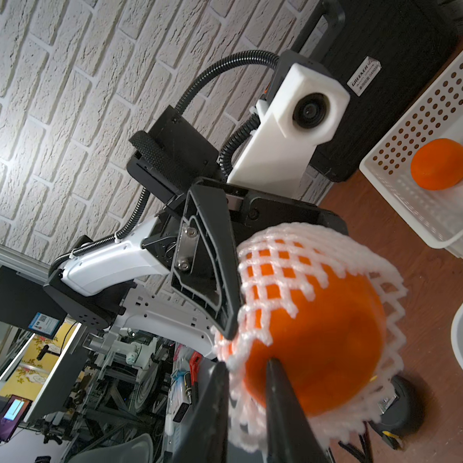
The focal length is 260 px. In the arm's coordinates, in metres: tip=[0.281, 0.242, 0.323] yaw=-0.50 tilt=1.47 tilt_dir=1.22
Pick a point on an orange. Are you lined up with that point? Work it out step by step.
Orange: at (441, 163)
Spot straight below the gripper: (251, 375)
Offset right in the picture ≈ 0.110 m
Offset up in the picture ≈ 0.321 m
Picture right, in the arm's axes = (cos(yaw), sin(yaw)) = (cos(-0.50), sin(-0.50)) = (0.878, -0.479)
Picture up, in the arm's axes = (-sin(yaw), cos(yaw)) = (0.479, 0.878)
Move = offset right * picture right + offset up * picture up = 0.110 * (0.878, -0.479) + 0.321 * (0.479, 0.878) = (0.250, 0.229) m
Target = tip + move = (0.281, 0.242) + (0.250, 0.229) = (0.531, 0.471) m
Length of the move = sqrt(0.250^2 + 0.229^2) = 0.339 m
Lined up (within 0.02 m)? 0.339 >= 0.02, so no
